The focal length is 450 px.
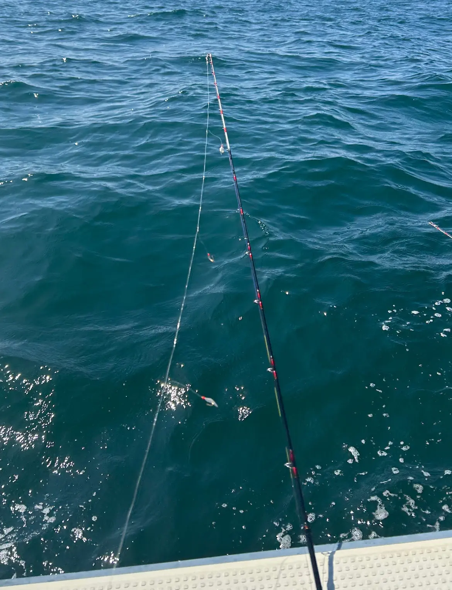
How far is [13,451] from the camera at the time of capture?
529 cm

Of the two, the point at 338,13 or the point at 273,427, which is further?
the point at 338,13

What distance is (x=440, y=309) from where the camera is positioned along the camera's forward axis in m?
7.16

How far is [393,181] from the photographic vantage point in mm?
10414

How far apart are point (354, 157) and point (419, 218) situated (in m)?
2.92

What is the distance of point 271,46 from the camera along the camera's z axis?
798 inches

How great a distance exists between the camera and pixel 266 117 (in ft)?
45.9

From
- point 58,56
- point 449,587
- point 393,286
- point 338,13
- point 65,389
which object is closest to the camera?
point 449,587

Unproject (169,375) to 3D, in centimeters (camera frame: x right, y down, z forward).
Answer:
(-78, 110, 612)

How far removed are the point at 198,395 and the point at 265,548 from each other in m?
1.97

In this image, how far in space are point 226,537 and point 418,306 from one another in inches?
183

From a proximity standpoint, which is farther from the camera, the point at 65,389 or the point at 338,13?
the point at 338,13

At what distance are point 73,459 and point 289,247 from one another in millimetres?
5220

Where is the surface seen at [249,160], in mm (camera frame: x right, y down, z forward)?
(604, -3484, 11578)

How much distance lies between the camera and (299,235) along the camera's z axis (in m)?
8.77

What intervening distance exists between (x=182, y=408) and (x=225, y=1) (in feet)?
98.1

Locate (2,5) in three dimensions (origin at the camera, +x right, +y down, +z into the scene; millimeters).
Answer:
(-12499, -16133, 25016)

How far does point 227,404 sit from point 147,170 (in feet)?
23.5

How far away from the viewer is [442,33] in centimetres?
2234

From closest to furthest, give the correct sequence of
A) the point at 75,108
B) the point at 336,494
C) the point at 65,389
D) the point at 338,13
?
the point at 336,494
the point at 65,389
the point at 75,108
the point at 338,13

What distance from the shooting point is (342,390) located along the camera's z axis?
600 cm

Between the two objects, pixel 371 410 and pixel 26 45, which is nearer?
pixel 371 410

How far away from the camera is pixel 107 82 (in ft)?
53.5
